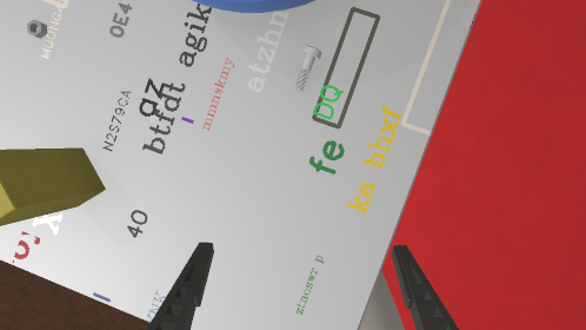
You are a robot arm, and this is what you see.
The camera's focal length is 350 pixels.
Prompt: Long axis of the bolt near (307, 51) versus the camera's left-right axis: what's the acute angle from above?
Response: 69 degrees

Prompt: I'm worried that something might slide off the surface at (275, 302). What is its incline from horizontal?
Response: 0 degrees

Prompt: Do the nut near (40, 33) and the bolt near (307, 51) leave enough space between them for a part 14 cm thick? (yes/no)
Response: yes

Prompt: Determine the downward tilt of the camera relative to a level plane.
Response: 83 degrees

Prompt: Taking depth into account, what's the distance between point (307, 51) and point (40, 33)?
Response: 23 cm

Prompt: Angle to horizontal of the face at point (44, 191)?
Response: 90 degrees

